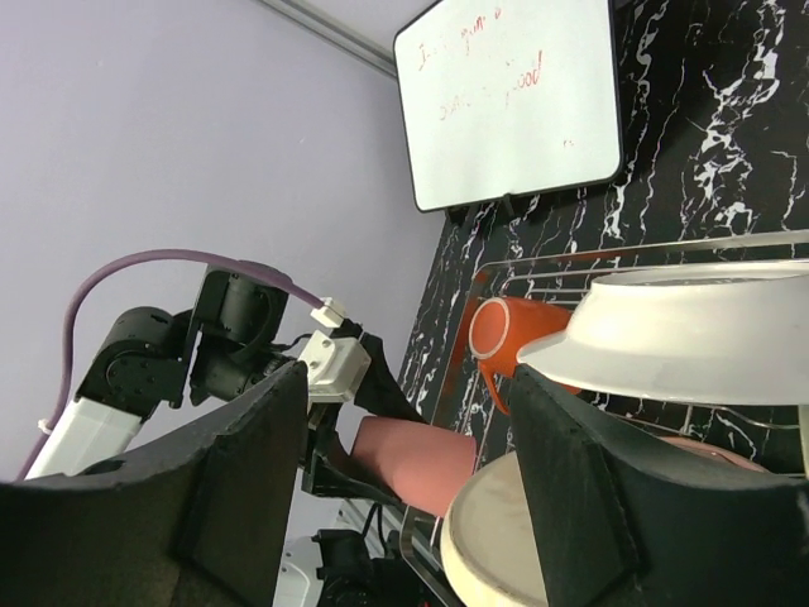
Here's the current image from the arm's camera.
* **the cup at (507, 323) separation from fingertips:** 28.8 centimetres
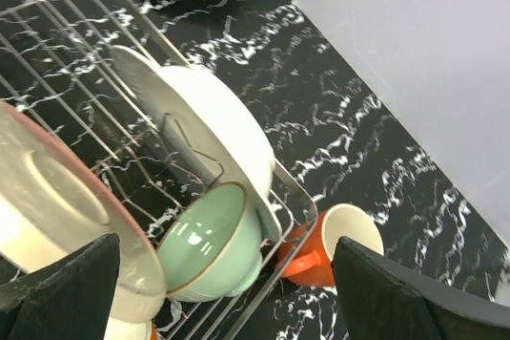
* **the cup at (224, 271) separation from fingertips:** 14.0 centimetres
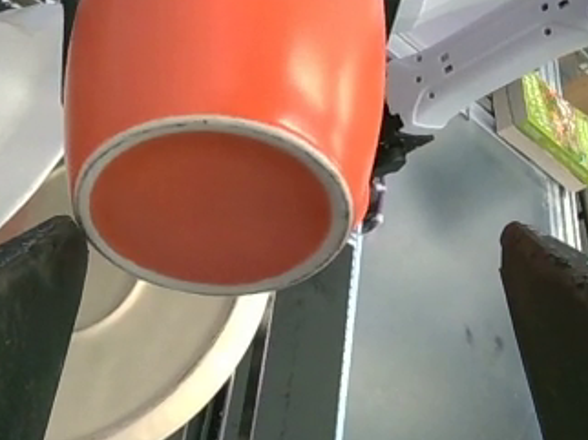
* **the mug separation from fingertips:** 4.0 centimetres
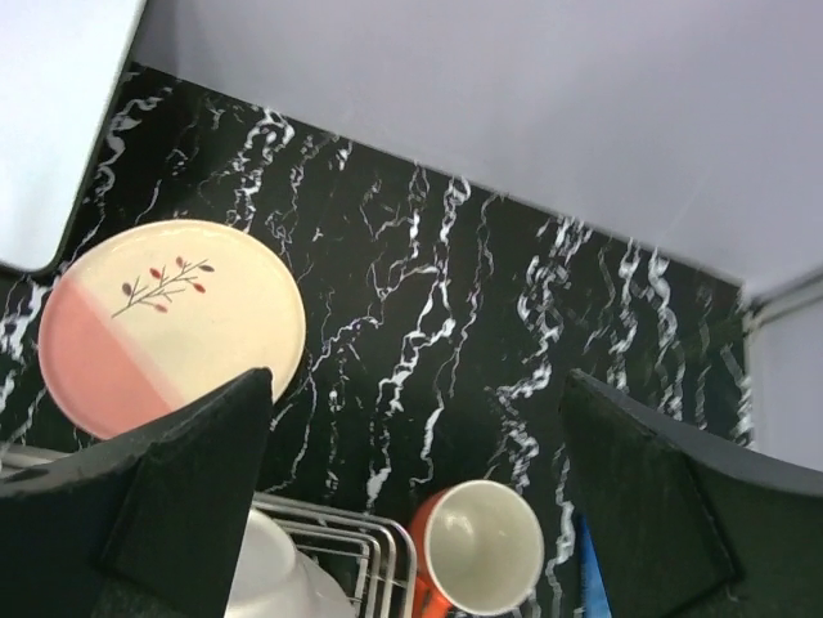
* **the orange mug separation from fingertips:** 31.2 centimetres
